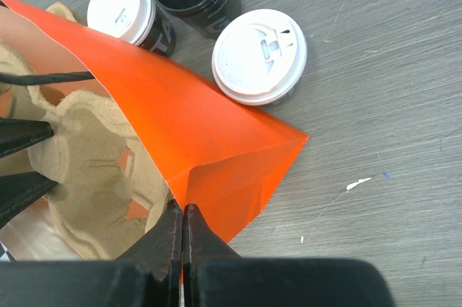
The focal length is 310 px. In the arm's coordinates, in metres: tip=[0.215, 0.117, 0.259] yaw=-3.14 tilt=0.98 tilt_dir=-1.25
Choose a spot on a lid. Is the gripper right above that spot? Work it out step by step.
Lid: at (121, 17)
Going straight down, the gripper lands at: (273, 193)
Gap right in the image: about -0.147 m
Gap up in the image: about 0.200 m
Image right, in the arm's axes = (cos(yaw), sin(yaw)) = (cos(-3.14), sin(-3.14)) = (-1.000, -0.002)
Image up, in the arm's axes = (-sin(yaw), cos(yaw)) = (0.002, -1.000)
Move = gap right * image right + gap up * image up = -0.147 * (-1.000, -0.002) + 0.200 * (0.002, -1.000) = (0.147, -0.200) m
Goal = tip + move = (0.215, 0.117) + (0.147, -0.200) = (0.362, -0.083) m
Distance to move = sqrt(0.147^2 + (-0.200)^2) = 0.248 m
Lined up (within 0.02 m)? 0.248 >= 0.02, so no
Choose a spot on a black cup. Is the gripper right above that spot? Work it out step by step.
Black cup: at (207, 14)
Going straight down, the gripper lands at: (273, 193)
Gap right in the image: about -0.054 m
Gap up in the image: about 0.196 m
Image right, in the arm's axes = (cos(yaw), sin(yaw)) = (cos(-3.14), sin(-3.14)) = (-1.000, -0.002)
Image up, in the arm's axes = (-sin(yaw), cos(yaw)) = (0.002, -1.000)
Move = gap right * image right + gap up * image up = -0.054 * (-1.000, -0.002) + 0.196 * (0.002, -1.000) = (0.054, -0.196) m
Goal = tip + move = (0.215, 0.117) + (0.054, -0.196) = (0.269, -0.079) m
Distance to move = sqrt(0.054^2 + (-0.196)^2) = 0.203 m
Lined up (within 0.02 m)? 0.203 >= 0.02, so no
